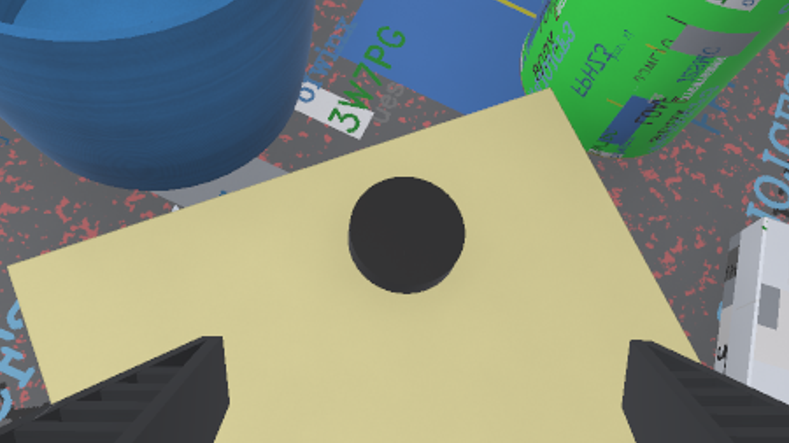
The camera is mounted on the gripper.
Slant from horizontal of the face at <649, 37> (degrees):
90
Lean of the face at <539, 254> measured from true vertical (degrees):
90
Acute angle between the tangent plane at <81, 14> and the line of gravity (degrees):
90
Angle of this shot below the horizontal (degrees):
66
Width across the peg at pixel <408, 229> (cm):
3
